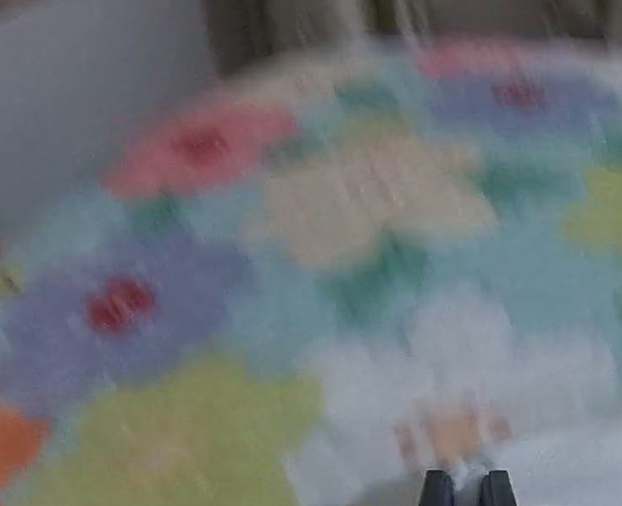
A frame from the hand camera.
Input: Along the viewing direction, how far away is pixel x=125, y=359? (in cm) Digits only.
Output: 31.7
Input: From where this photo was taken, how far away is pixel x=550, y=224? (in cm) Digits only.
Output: 33.9
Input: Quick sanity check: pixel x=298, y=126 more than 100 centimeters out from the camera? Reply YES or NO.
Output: NO
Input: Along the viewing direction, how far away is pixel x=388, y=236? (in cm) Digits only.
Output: 36.1
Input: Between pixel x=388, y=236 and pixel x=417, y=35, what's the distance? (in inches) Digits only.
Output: 34.1
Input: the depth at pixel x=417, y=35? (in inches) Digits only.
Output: 44.1
